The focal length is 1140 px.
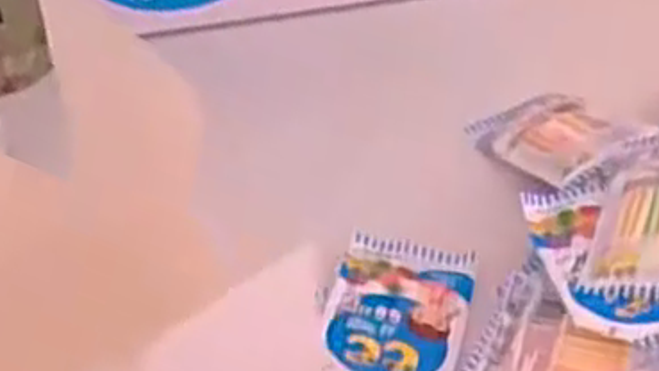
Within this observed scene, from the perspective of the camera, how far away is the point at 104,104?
28.23 inches

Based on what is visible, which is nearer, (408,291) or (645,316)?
(645,316)

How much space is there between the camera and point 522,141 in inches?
23.76

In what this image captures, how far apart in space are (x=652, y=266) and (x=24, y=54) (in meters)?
0.40

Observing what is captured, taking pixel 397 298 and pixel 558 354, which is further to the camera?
pixel 397 298

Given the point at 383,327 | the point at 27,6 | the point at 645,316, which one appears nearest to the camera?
the point at 645,316

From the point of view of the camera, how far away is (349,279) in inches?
21.45

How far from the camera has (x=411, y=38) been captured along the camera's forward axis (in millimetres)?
707

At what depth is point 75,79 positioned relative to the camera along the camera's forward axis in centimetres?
71.3

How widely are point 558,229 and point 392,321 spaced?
0.287 ft

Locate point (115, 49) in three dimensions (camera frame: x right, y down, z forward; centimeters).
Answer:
(-13.4, -8.5, 71.4)

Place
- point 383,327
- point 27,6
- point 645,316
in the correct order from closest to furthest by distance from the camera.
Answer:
point 645,316 < point 383,327 < point 27,6

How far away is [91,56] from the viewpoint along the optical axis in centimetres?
71.3

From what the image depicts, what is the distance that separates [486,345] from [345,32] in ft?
0.94

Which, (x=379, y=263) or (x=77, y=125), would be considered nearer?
(x=379, y=263)

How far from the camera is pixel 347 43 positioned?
719mm

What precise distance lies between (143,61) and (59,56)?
51 millimetres

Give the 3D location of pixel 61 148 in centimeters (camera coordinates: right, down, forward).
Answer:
(-16.8, -2.3, 71.2)

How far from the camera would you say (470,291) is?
54.3cm

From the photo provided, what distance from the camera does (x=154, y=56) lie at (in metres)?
0.72

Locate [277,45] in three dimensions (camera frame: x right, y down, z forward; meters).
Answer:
(-0.033, -0.089, 0.728)

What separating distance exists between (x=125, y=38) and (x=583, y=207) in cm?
32.3

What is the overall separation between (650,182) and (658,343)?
0.294ft
